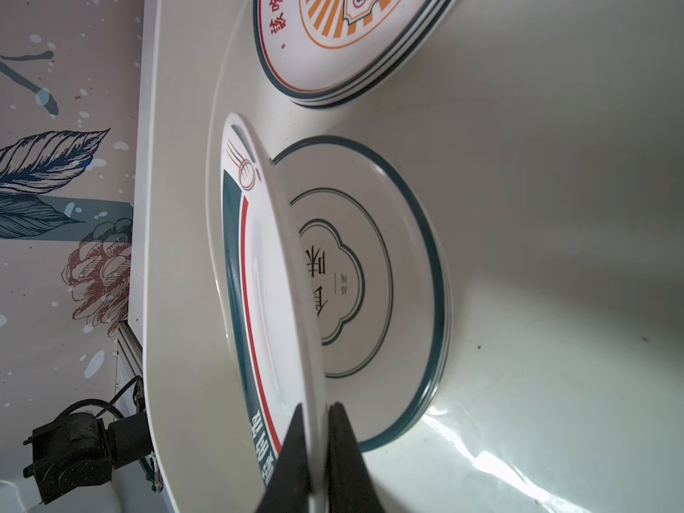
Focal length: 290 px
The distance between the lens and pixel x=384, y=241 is 16.2cm.
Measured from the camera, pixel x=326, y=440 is 7.6cm away.
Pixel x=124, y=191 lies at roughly 60.5cm from the camera.
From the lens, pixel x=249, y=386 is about 17.7cm away.
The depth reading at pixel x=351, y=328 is 18.2cm.
